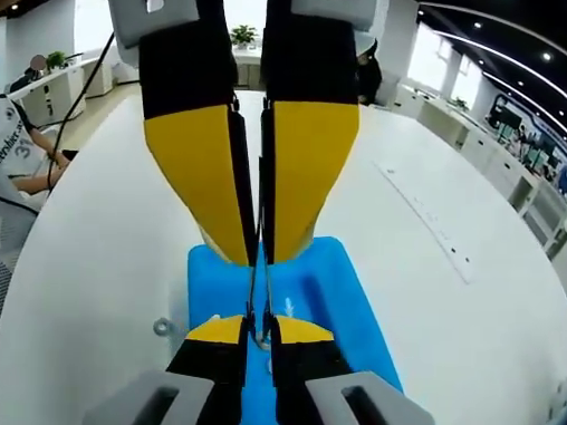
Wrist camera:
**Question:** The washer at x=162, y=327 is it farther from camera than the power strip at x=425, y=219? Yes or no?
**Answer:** No.

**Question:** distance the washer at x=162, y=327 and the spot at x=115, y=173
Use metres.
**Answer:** 0.251 metres

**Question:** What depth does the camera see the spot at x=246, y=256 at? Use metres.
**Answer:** Somewhere near 0.069 metres.

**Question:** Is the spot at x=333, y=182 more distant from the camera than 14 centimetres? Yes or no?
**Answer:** No.

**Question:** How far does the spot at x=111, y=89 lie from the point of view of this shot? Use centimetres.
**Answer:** Estimated at 295.0 centimetres.

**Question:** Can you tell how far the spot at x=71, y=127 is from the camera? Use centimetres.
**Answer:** Maybe 185.5 centimetres.

